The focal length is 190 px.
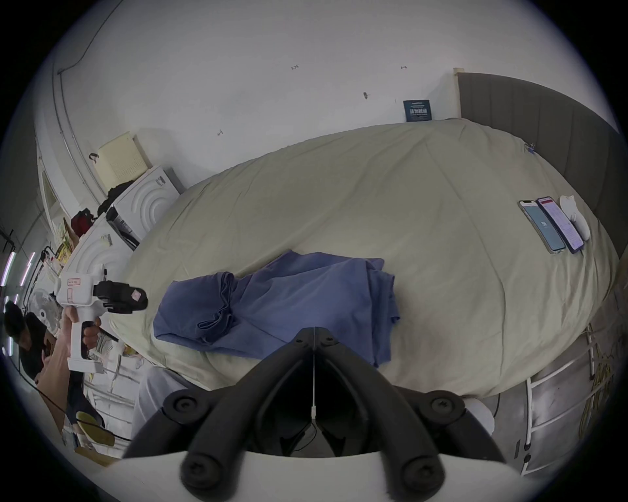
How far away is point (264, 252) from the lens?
0.362m

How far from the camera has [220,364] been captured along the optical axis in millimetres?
223

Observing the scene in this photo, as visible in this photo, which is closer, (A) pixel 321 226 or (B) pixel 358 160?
(A) pixel 321 226

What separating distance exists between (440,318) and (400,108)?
118.4 centimetres

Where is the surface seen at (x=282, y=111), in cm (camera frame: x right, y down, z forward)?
(-19.7, -85.7, 91.6)

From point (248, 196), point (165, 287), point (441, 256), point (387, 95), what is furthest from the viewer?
point (387, 95)

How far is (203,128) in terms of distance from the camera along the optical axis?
3.243ft

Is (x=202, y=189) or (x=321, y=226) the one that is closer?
(x=321, y=226)

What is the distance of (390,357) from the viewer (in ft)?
0.570

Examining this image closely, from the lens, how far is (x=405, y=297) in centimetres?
22.0

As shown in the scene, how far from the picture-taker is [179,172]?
125.5 centimetres

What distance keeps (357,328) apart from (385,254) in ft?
0.471

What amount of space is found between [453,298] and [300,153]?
2.626 feet

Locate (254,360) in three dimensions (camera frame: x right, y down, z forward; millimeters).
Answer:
(-80, 147, 214)

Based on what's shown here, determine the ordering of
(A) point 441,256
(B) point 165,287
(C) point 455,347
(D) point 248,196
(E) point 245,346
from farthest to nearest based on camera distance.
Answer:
(D) point 248,196
(B) point 165,287
(A) point 441,256
(E) point 245,346
(C) point 455,347

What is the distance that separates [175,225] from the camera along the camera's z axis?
0.704 m

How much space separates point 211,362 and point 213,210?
55.8cm

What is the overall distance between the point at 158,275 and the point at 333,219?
0.580 meters

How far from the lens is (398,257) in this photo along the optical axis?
0.859ft

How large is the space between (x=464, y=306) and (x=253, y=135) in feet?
4.397

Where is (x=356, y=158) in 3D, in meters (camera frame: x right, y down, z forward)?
(0.135, -0.297, 0.535)

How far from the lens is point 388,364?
6.83 inches

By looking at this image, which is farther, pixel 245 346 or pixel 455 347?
pixel 245 346
